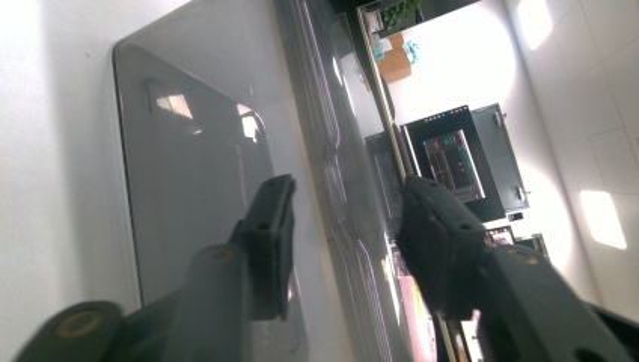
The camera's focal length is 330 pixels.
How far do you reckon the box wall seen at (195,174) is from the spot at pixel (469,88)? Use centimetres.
~442.2 cm.
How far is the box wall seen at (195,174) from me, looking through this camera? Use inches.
~7.9 in.
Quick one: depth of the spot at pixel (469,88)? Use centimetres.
~400.7 cm.
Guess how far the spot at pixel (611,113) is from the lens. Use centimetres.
~281.9 cm.
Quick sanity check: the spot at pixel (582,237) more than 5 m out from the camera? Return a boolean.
False
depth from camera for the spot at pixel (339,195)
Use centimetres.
~10.0 cm.
